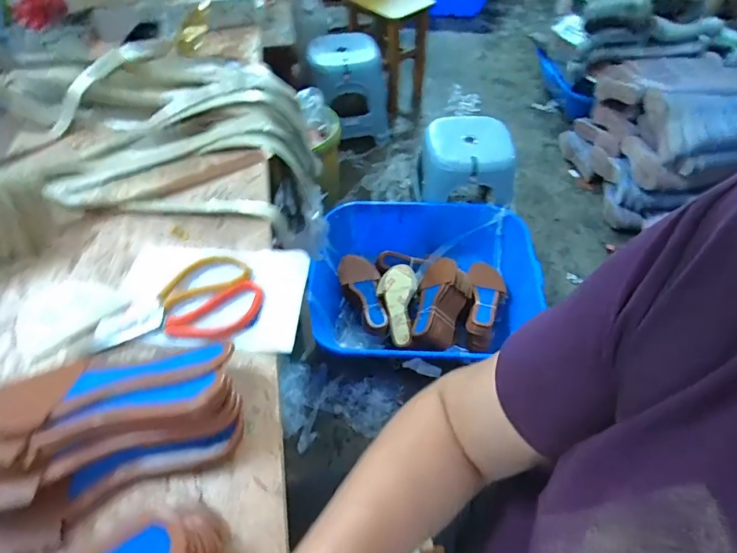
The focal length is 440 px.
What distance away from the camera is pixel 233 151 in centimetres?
65.4

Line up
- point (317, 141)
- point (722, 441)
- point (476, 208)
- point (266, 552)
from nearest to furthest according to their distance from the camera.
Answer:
1. point (722, 441)
2. point (266, 552)
3. point (476, 208)
4. point (317, 141)

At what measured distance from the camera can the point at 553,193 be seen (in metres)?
1.57

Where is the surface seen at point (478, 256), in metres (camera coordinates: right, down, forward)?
(0.345, -0.063, 1.386)

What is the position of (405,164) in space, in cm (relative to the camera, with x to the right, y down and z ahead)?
(14.5, -44.1, 174.4)

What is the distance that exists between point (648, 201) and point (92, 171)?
1451 mm

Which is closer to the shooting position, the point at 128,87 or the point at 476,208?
the point at 128,87

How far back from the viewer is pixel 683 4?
4.628 feet

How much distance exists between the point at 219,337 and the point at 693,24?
1797mm

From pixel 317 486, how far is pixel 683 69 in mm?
1595

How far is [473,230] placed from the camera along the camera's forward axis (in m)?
1.30

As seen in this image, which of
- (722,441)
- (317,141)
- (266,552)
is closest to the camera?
(722,441)

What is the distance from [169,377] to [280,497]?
13.9 cm

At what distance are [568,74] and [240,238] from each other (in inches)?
58.26

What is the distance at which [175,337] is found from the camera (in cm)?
45.3

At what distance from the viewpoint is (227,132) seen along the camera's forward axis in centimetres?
66.7

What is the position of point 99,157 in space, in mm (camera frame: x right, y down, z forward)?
(-380, -167, 622)

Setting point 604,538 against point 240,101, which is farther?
point 240,101

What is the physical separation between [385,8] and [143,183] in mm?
1539

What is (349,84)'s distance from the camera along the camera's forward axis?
1626mm

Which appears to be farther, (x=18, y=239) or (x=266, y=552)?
(x=18, y=239)

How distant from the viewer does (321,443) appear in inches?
42.05

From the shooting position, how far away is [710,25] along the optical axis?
147.6 cm
